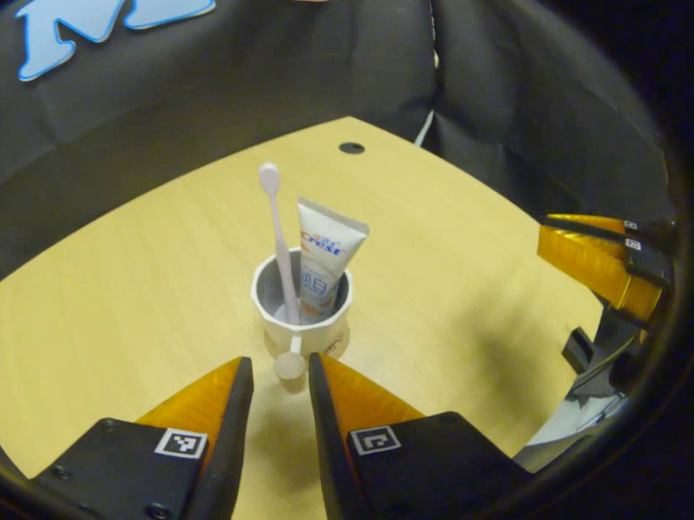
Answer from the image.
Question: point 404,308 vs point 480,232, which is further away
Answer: point 480,232

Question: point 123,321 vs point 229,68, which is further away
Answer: point 229,68

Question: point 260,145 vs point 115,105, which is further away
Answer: point 260,145

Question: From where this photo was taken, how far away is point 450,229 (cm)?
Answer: 39

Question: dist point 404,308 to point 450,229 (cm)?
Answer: 16

